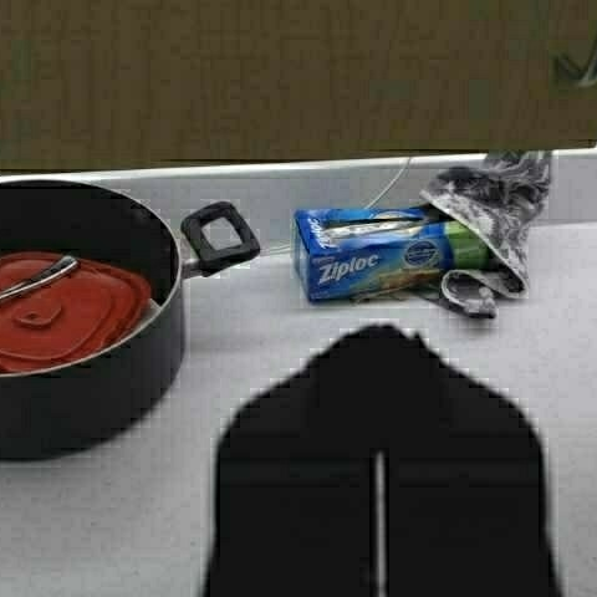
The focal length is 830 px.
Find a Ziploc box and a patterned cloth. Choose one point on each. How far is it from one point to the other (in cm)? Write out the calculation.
Ziploc box: at (348, 251), depth ≈ 74.6 cm
Patterned cloth: at (498, 198), depth ≈ 80.2 cm
Difference across the image ≈ 15.3 cm
Depth difference = 80.2 - 74.6 = 5.6 cm
Distance = sqrt(difference across the image^2 + depth difference^2) = sqrt(15.3^2 + 5.6^2) = 16.3 cm
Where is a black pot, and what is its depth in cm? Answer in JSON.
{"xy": [64, 409], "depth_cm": 58.7}
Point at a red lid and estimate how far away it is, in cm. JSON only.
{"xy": [72, 317], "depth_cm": 69.3}
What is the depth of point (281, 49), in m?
0.35
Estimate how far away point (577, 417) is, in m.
0.72
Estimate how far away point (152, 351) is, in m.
0.62
